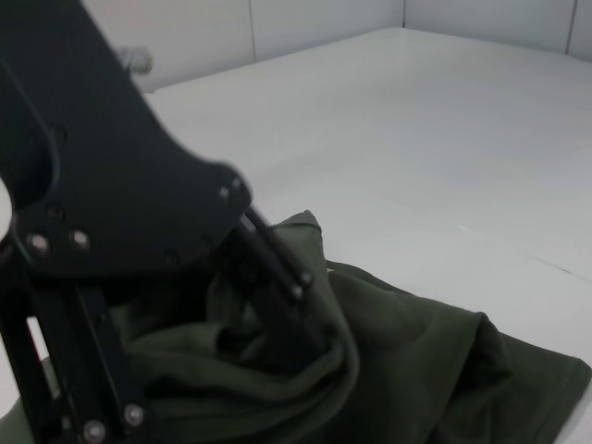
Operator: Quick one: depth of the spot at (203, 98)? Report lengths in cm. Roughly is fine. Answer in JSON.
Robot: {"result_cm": 87}
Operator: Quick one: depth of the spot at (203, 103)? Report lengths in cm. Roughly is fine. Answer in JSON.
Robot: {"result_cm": 86}
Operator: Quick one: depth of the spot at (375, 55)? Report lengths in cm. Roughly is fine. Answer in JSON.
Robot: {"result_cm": 106}
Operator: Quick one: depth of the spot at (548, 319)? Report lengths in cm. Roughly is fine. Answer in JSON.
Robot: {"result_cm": 39}
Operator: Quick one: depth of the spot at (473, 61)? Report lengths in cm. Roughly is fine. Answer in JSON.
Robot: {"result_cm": 98}
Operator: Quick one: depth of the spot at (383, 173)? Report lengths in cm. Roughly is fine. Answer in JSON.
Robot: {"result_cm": 61}
